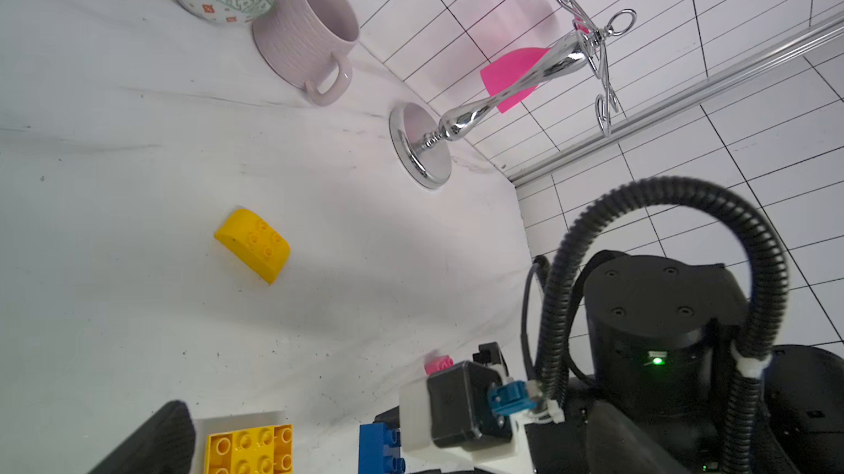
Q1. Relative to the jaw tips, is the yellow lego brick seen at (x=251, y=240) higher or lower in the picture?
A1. higher

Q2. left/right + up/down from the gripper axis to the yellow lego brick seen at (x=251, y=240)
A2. 12.0 centimetres left, 7.5 centimetres down

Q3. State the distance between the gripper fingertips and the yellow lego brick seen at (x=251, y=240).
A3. 25.2 centimetres

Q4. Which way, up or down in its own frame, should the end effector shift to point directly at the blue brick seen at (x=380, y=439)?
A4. down

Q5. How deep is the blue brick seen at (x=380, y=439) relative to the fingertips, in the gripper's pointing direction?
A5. 10.2 centimetres

